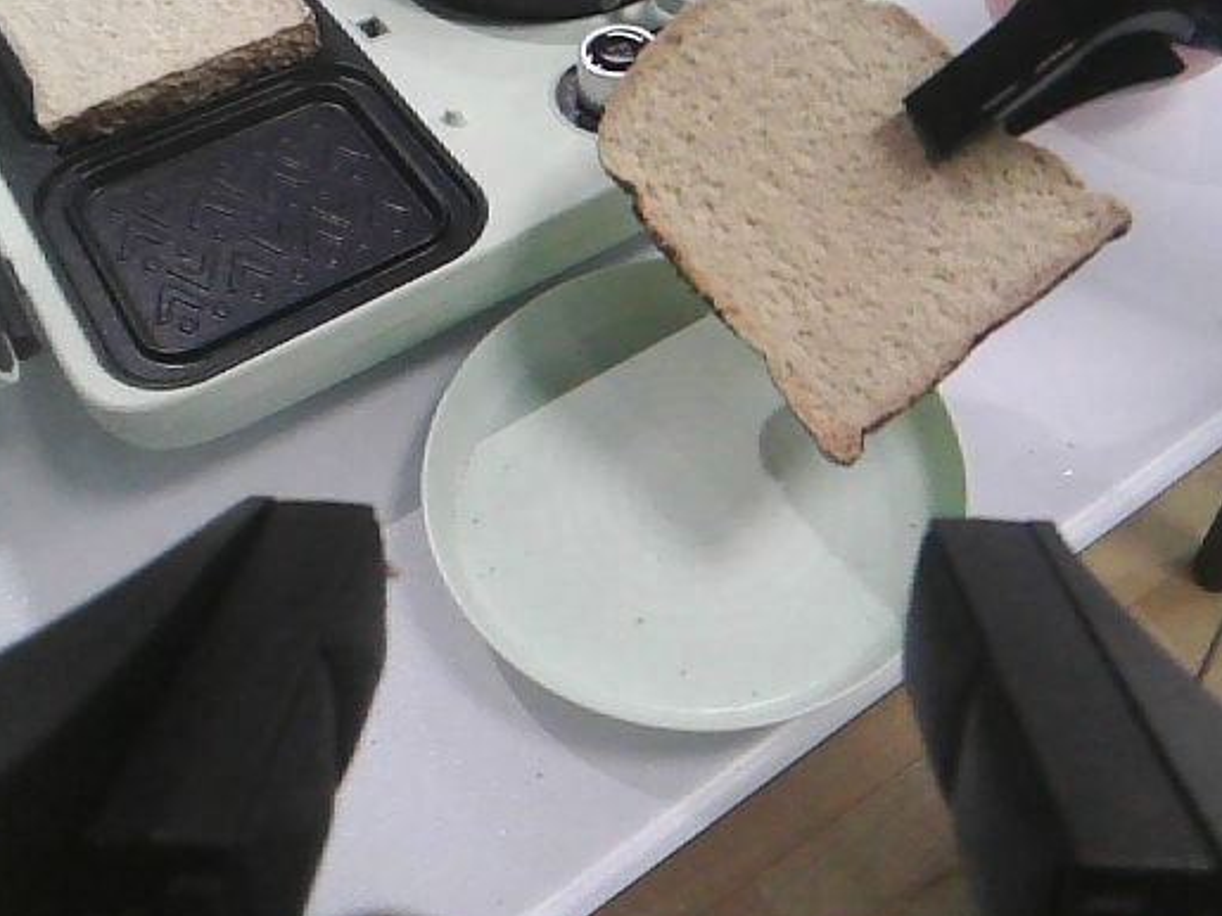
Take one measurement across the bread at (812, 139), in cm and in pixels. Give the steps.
True span ≈ 13.6 cm
Edges: (696, 3), (980, 337)
Apparent span = sqrt((980 - 696)^2 + (337 - 3)^2) = 438 px
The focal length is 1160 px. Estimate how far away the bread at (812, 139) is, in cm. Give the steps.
Depth = focal length * true span / apparent span = 1160 * 13.6 / 438 = 36.0 cm
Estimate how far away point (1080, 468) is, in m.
0.420
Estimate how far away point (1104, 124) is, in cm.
53.6
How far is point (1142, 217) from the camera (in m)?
0.500
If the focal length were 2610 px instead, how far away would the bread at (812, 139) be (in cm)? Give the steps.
Depth = focal length * true span / apparent span = 2610 * 13.6 / 438 = 81.0 cm
